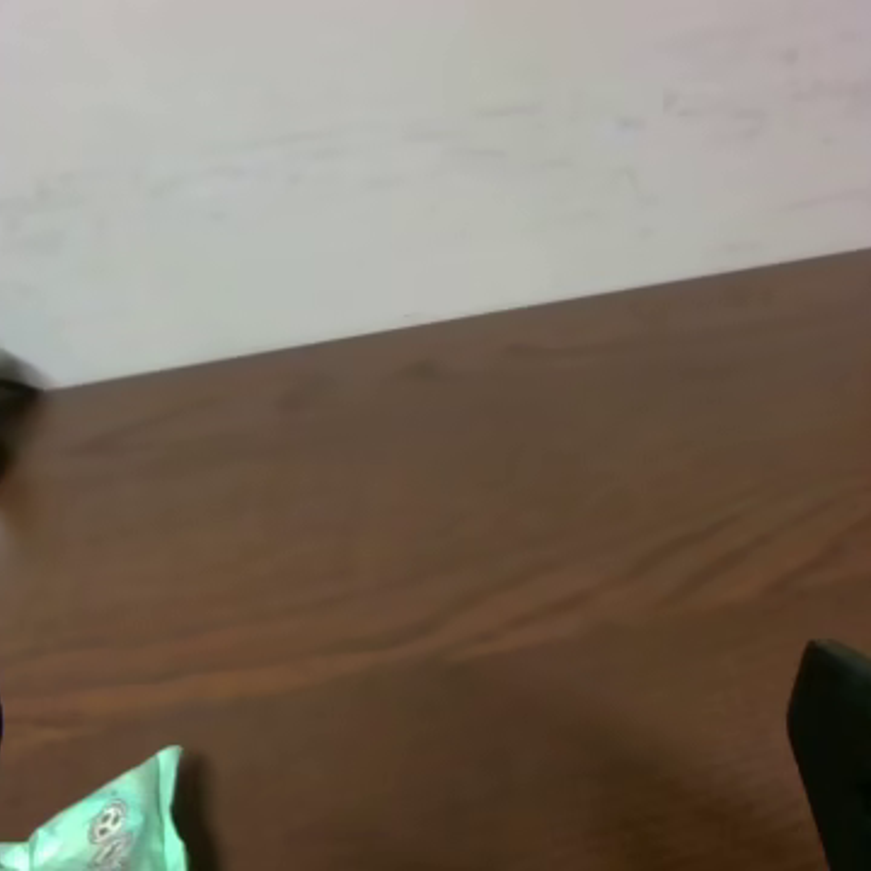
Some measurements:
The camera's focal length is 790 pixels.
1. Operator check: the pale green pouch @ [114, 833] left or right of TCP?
Compared with the jaws, the pale green pouch @ [114, 833] is off to the left.
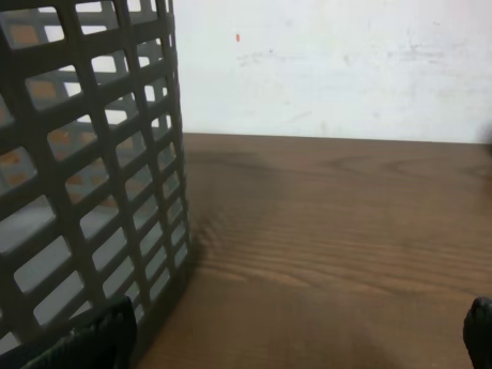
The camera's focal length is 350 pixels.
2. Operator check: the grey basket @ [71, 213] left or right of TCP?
Compared with the jaws, the grey basket @ [71, 213] is off to the left.
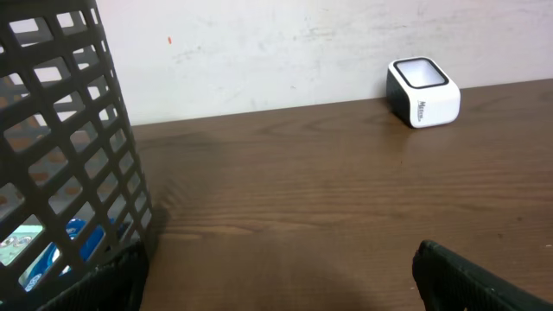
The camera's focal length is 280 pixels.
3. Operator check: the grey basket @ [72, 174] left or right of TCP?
Compared with the jaws, the grey basket @ [72, 174] is off to the left.
